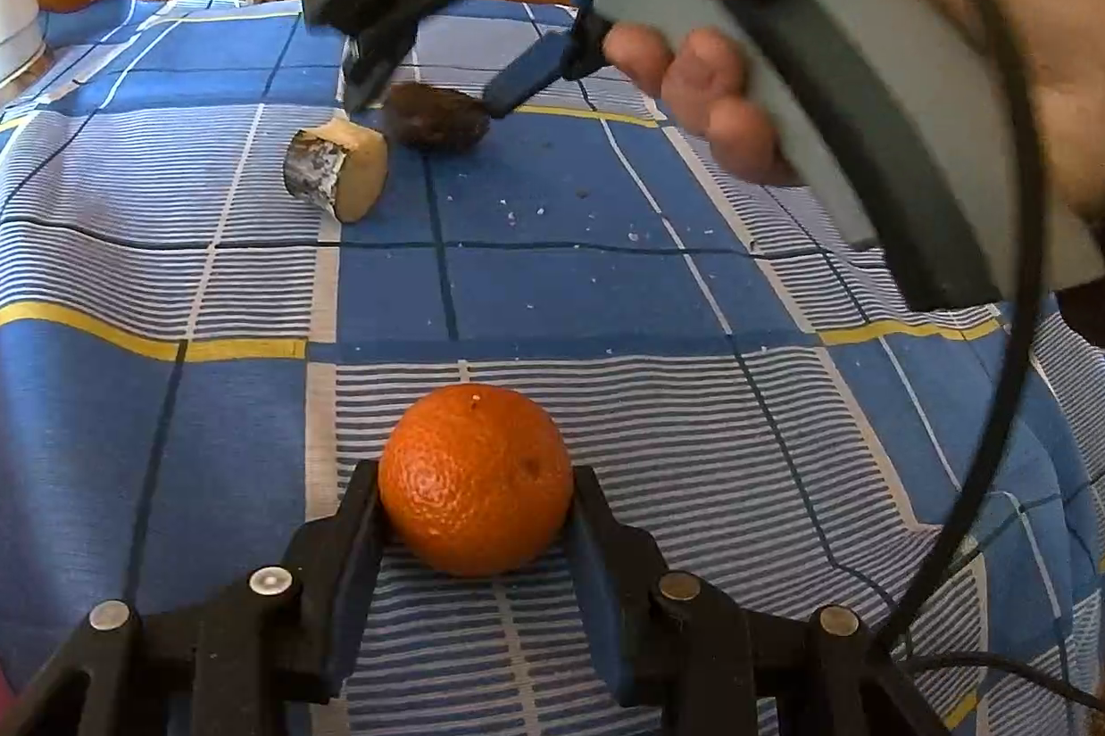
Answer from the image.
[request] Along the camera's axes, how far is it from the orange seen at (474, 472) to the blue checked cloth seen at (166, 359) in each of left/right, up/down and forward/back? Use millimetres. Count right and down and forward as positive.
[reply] -85, -17, 42
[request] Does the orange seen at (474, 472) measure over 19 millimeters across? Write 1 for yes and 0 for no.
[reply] 1
